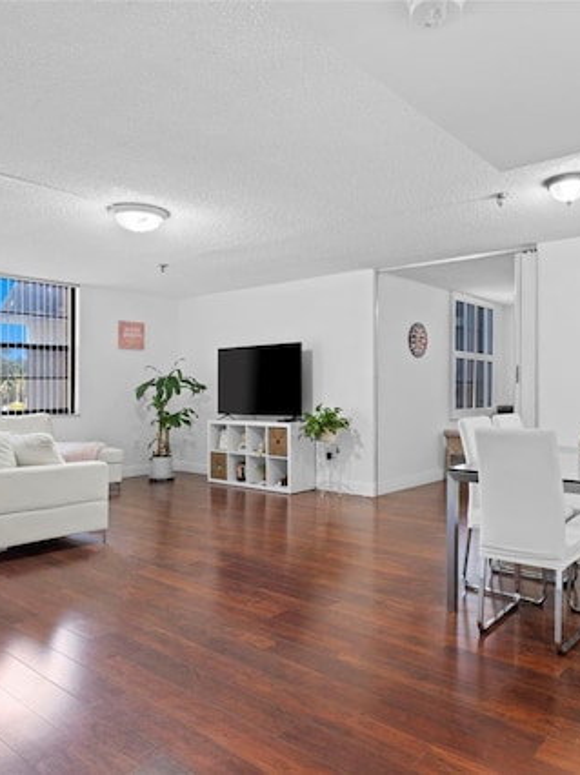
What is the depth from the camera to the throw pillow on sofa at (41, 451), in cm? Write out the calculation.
Opposite edges: (13, 450), (57, 448)
True size across the line of sight ≈ 32.9 cm
Apparent size = sqrt((57 - 13)^2 + (450 - 448)^2) = 44 px
Focal length ≈ 600 px
Depth = focal length * true size / apparent size = 600 * 32.9 / 44 = 448.6 cm
